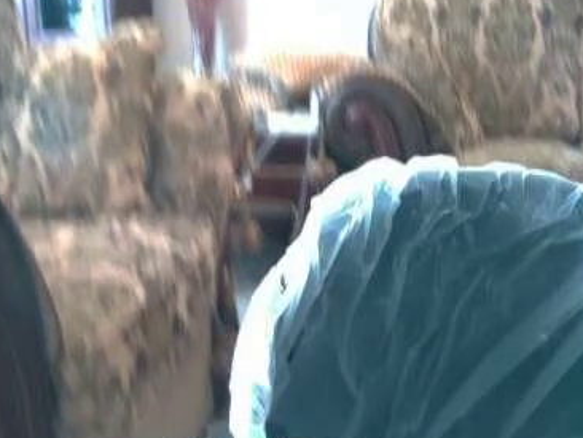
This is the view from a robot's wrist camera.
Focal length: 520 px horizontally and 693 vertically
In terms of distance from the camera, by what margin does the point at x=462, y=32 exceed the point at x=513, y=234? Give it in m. by 1.875 meters
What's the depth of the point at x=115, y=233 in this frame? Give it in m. That's 0.991 meters.
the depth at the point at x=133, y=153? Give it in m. Maybe 1.131 meters.
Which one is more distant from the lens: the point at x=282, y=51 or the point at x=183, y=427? The point at x=282, y=51 is further.
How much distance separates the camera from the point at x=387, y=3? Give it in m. I'd say 2.170 meters.
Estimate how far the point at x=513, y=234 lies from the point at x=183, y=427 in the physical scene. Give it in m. approx 0.955 meters
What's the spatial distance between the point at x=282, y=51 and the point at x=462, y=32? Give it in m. I'd say 0.682 meters.
